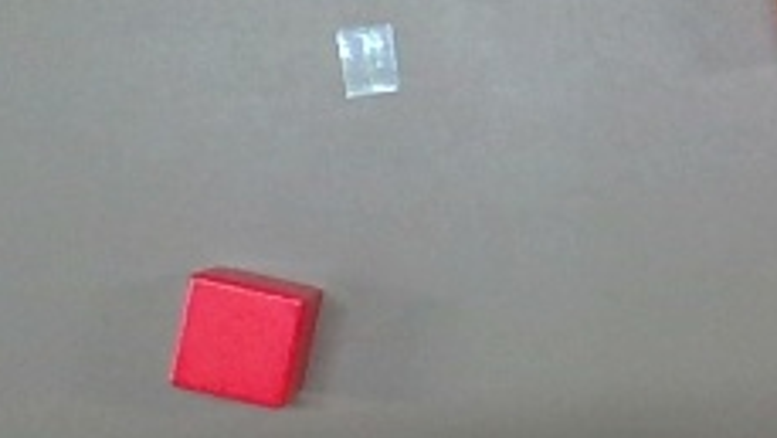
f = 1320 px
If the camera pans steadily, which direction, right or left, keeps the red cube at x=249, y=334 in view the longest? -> Left.
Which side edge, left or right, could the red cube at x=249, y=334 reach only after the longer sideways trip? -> Right.
